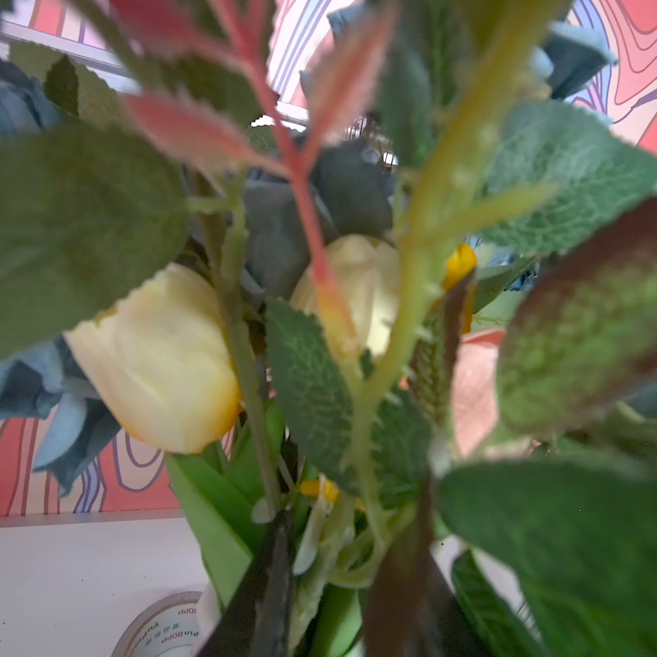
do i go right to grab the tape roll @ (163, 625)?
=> No
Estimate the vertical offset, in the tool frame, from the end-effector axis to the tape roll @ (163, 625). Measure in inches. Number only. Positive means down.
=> 10.3
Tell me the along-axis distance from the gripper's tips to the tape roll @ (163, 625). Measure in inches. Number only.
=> 4.1
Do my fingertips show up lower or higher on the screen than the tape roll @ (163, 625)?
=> Higher
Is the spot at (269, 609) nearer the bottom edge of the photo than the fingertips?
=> Yes
